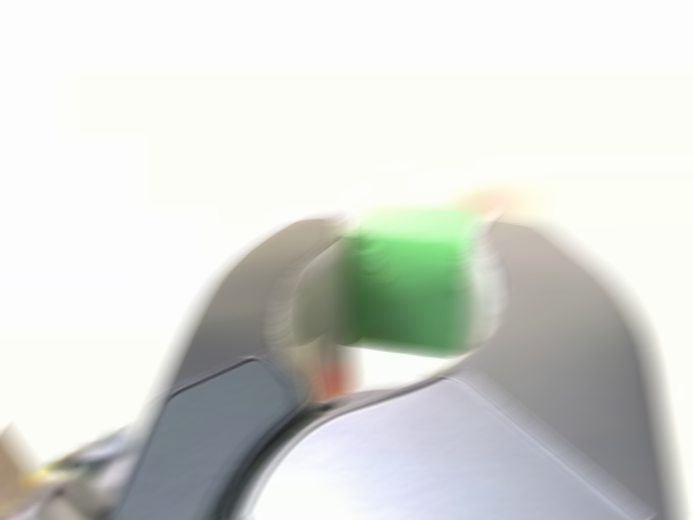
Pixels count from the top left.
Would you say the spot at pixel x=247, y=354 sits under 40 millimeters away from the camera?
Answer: no
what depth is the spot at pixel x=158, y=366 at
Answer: roughly 391 millimeters
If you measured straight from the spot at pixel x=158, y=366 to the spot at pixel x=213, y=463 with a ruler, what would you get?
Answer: roughly 371 millimeters
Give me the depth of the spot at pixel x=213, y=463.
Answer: roughly 60 millimeters
